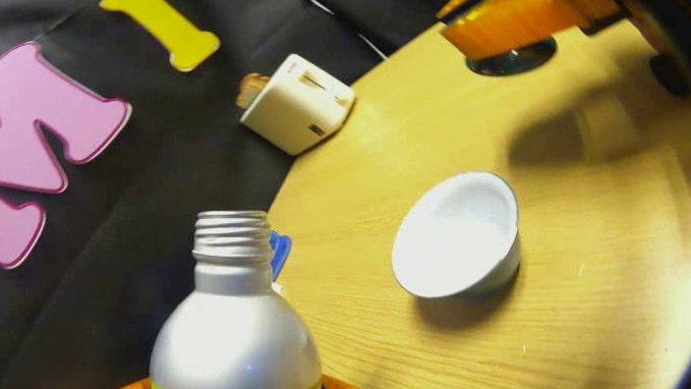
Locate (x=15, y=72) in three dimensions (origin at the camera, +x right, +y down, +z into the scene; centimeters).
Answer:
(-50.8, -26.9, 30.0)

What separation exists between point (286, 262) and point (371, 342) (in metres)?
0.237

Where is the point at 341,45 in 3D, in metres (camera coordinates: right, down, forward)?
(0.018, -0.432, 0.769)

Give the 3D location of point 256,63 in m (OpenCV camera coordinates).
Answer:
(-0.172, -0.332, 0.658)

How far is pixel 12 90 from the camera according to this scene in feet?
0.972

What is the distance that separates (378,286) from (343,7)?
0.675m

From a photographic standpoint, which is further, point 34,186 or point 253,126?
point 253,126

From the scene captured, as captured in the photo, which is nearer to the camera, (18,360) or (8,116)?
(18,360)

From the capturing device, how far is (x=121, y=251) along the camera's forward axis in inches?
15.52

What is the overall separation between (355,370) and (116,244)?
0.397 m

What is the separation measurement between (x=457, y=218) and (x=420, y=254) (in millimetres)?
33

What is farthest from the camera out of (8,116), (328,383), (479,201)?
(8,116)

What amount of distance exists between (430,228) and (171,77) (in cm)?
54.9

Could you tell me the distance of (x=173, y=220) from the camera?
467 mm

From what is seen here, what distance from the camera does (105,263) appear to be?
37.1 centimetres

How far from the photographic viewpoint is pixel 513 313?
15.4cm

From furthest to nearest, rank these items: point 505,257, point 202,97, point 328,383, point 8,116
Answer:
point 202,97 > point 8,116 > point 505,257 > point 328,383

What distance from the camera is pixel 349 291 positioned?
291 millimetres

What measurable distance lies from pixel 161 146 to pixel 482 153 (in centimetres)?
47.1

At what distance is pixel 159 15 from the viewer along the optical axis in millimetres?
513

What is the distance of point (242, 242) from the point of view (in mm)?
97

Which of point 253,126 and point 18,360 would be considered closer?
point 18,360

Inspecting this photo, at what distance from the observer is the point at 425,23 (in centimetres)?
57.9
